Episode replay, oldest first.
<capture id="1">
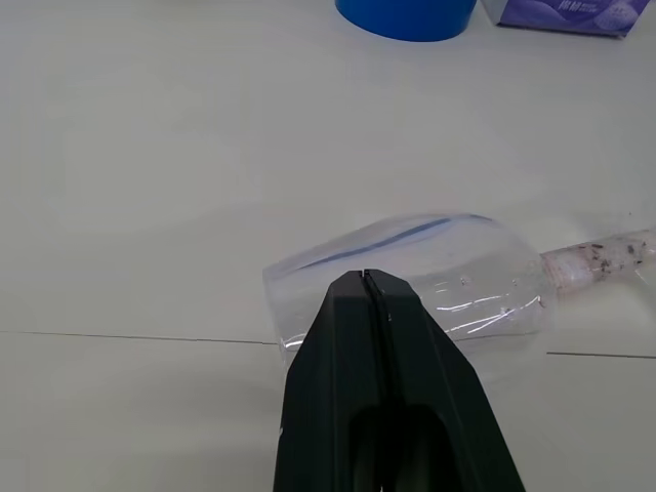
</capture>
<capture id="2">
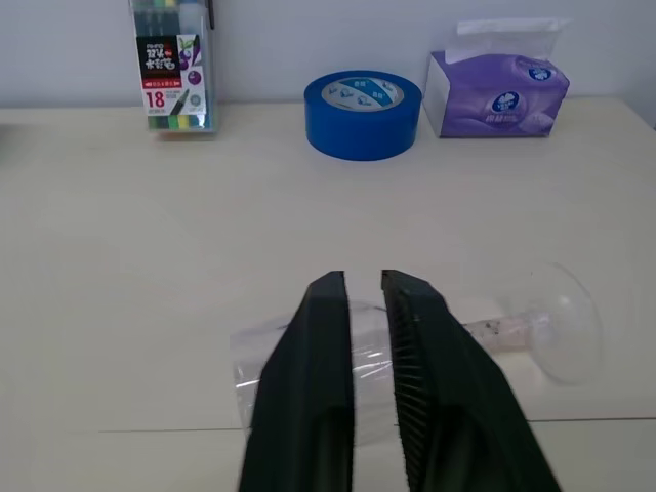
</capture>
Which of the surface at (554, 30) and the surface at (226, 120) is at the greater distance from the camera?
the surface at (226, 120)
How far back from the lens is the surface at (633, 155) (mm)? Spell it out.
three hundred ninety-four millimetres
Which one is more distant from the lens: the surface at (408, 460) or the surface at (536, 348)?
the surface at (536, 348)
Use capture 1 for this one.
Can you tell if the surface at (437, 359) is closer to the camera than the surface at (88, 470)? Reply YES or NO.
YES
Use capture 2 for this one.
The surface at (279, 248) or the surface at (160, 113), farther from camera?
the surface at (160, 113)
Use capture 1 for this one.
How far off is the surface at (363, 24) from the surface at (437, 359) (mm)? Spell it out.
three hundred sixteen millimetres
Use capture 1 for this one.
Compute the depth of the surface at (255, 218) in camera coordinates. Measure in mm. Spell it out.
one hundred eighty-seven millimetres
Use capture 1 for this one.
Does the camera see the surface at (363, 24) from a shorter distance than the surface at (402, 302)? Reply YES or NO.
NO
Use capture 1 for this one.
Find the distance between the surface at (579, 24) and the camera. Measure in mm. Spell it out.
three hundred thirty-six millimetres
